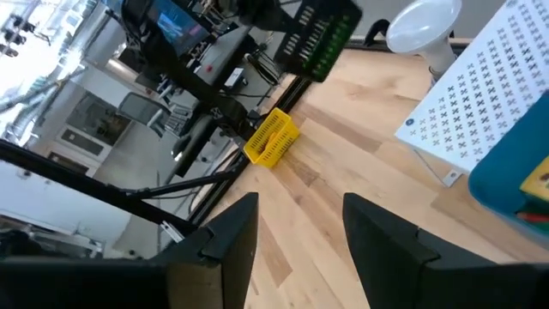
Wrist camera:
- depth of point (62, 26)
In m, please.
- 4.05m
- Please estimate how far point (435, 241) lies from point (76, 199). In m, please.
- 4.69m
- Compared with point (59, 120), is point (473, 211) closer to the camera? True or false?
- true
- Which is the closer of the two, point (76, 199) or point (190, 251)?
- point (190, 251)
- Guess how far point (45, 120) is from the lens. In m, please.
- 4.27m
- What depth would a depth sensor at the camera report for point (435, 241) in m?
- 0.07m
